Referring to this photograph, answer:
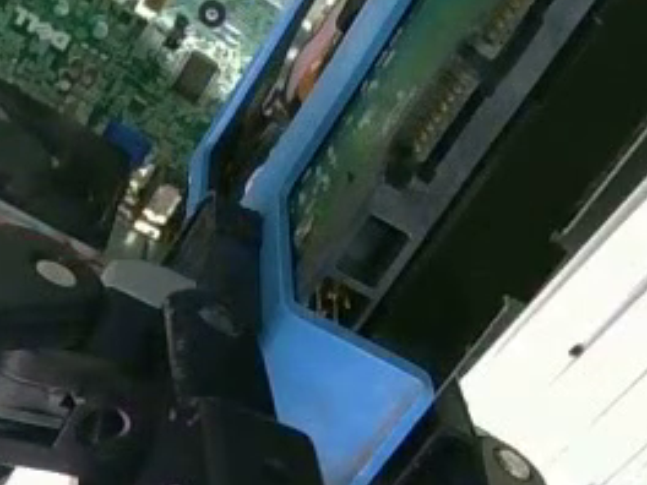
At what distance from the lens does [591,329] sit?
553 millimetres

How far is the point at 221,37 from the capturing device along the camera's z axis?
0.447 meters

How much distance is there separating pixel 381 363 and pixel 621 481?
1.725ft

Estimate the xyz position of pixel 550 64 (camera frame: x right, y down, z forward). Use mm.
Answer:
(28, -22, 126)

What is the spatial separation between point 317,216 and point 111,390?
0.161ft

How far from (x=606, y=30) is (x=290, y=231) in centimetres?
5.3

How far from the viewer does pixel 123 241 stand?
427 mm

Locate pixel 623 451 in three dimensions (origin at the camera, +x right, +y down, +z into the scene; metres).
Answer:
(0.181, 0.128, 0.592)

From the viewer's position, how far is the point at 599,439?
23.13 inches

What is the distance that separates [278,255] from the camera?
0.139 metres

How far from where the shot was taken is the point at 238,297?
5.27 inches

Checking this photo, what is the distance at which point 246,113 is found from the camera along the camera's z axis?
0.223m

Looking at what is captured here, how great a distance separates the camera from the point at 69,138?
39.4 cm

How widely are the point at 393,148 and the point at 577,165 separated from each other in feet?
0.078

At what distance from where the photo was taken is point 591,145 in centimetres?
12.8

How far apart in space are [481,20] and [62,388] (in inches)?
2.68

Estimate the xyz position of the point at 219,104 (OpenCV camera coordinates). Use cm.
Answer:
(-4.9, -6.4, 46.2)
